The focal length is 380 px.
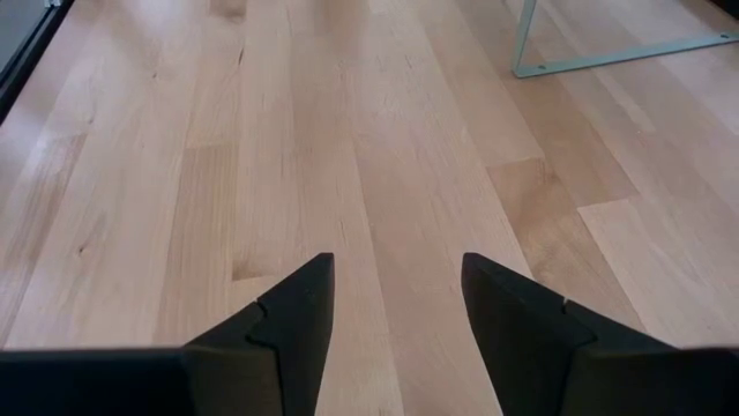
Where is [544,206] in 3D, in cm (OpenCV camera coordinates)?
(12.1, 0.0, 25.7)

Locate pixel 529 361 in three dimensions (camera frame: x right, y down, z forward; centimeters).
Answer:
(3.1, 3.0, 7.2)

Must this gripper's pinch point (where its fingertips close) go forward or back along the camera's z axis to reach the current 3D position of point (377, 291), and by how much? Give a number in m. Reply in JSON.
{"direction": "forward", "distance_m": 0.123}

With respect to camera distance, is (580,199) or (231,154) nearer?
(580,199)

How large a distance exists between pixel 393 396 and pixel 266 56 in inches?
13.30

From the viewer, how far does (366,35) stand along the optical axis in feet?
1.28

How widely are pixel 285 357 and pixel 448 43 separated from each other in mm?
375

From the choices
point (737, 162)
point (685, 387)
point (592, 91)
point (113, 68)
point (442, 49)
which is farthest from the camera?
point (113, 68)

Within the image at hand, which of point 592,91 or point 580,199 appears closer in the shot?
point 580,199

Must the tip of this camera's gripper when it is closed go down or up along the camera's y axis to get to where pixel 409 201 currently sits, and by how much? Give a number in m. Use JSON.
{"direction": "up", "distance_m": 0.022}

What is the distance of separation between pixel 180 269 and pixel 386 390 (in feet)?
0.51

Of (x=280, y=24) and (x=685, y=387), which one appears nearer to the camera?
(x=685, y=387)

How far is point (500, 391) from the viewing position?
0.279 feet

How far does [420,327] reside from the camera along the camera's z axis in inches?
8.55

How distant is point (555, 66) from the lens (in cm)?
33.8

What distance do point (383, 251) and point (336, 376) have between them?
0.08m

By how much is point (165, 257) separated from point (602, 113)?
35.0 cm

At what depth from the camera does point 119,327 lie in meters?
0.23

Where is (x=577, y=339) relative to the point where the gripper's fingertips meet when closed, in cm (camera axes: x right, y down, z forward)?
(2.4, 0.3, -4.8)

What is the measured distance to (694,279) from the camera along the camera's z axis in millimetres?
220

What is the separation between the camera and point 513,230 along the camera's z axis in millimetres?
249

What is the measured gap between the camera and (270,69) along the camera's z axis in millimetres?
370

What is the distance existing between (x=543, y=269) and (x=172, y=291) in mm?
236

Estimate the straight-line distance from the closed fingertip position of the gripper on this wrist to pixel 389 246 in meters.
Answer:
0.14

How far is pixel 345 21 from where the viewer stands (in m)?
0.41

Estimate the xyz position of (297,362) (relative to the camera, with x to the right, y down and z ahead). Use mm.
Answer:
(-13, 28, 67)

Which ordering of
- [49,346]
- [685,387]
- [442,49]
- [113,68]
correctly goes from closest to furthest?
1. [685,387]
2. [49,346]
3. [442,49]
4. [113,68]
